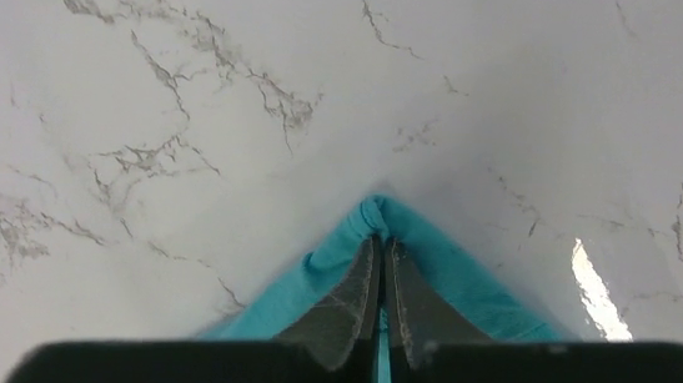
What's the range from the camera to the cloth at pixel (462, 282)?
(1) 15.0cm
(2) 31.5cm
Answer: (1)
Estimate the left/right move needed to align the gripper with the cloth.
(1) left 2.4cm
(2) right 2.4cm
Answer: (2)
